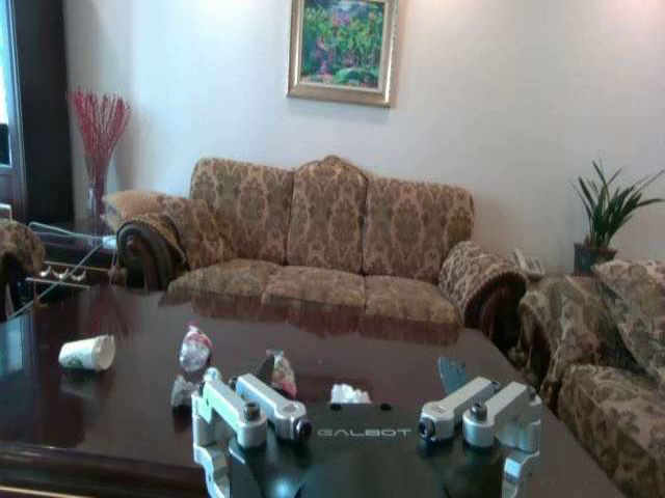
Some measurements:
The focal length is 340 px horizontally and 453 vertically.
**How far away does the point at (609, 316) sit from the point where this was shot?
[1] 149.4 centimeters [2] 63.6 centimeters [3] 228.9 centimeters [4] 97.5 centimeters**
1

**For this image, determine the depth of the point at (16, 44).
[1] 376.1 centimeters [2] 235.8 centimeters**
2

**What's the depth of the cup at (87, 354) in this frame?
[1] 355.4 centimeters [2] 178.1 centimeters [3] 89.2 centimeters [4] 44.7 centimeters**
3

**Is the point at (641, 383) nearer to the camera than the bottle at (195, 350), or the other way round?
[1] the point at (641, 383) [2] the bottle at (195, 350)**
2

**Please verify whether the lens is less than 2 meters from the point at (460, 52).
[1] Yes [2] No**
2

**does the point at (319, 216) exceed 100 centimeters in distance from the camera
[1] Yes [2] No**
1

